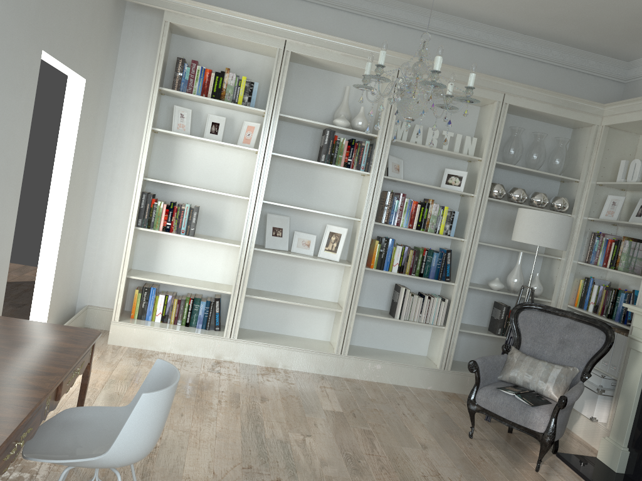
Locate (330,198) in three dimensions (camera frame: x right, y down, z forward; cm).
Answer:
(8, -39, 509)

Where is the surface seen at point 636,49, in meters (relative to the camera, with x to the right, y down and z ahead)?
(2.80, -1.70, 4.95)

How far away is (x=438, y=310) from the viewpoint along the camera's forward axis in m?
5.03

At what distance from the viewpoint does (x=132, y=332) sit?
4.56 metres

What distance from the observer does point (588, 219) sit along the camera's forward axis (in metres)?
5.06

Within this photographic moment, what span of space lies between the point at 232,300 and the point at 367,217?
134 cm

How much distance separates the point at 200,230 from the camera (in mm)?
4935

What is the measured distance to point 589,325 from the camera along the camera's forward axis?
13.5ft

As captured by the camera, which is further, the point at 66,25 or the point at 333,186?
the point at 333,186

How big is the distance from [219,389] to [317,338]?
1.38 meters

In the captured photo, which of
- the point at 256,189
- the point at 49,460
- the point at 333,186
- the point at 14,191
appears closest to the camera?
the point at 49,460

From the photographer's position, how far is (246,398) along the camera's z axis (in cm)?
398

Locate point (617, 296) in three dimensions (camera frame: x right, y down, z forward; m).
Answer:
(2.45, 0.46, 4.59)

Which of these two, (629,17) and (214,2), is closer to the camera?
(629,17)

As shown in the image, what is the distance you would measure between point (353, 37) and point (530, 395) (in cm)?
331

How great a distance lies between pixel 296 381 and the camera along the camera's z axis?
455 centimetres

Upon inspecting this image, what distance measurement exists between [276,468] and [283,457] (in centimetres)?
14

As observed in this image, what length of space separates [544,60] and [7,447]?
525 centimetres

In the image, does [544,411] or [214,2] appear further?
[214,2]

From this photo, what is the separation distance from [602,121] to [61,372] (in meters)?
4.82

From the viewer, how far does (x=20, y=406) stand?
70.8 inches

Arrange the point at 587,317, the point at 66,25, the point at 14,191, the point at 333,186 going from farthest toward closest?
1. the point at 333,186
2. the point at 587,317
3. the point at 66,25
4. the point at 14,191

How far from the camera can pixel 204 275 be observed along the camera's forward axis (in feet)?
16.3
